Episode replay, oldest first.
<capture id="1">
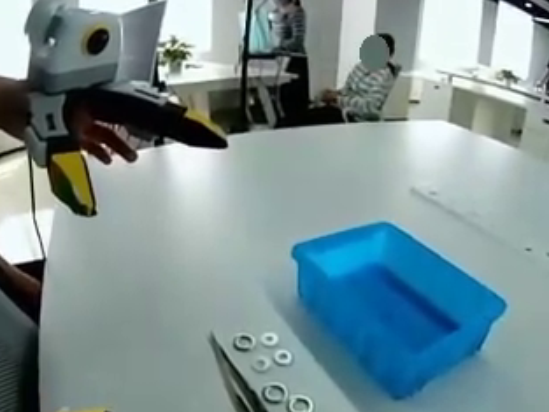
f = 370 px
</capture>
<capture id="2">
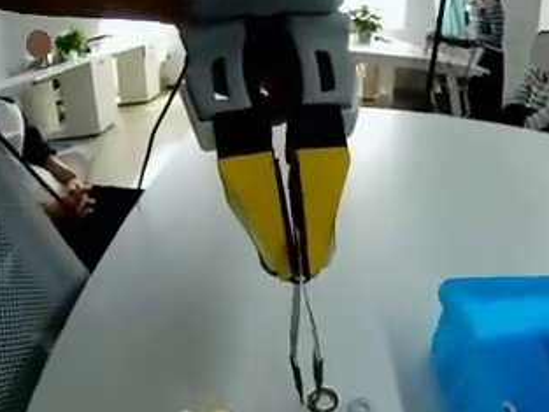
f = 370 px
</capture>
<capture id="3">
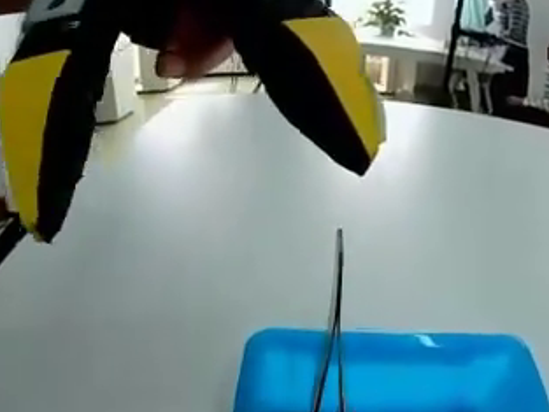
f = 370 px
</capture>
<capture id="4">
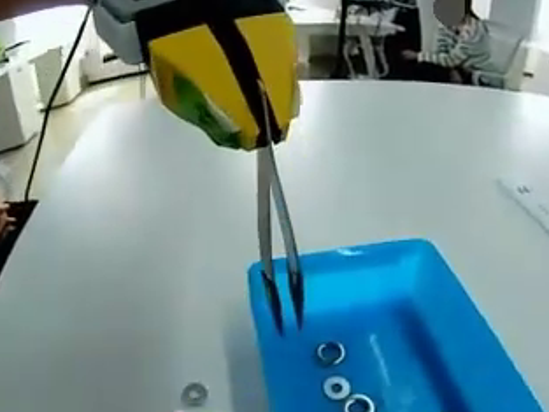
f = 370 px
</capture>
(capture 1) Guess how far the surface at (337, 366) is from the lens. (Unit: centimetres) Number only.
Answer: 27.2
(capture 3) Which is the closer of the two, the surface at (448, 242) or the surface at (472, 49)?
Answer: surface at (448, 242)
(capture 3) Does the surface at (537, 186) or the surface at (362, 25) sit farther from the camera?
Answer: surface at (362, 25)
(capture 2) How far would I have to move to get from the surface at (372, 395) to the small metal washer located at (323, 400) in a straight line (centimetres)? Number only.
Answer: 2.9
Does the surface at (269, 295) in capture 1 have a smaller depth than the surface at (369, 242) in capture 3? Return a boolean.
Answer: False
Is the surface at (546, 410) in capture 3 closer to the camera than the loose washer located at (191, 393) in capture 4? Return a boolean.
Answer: True
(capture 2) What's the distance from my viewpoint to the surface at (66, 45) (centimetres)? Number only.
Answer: 301.5
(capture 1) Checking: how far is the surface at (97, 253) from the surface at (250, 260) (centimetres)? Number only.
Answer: 20.0
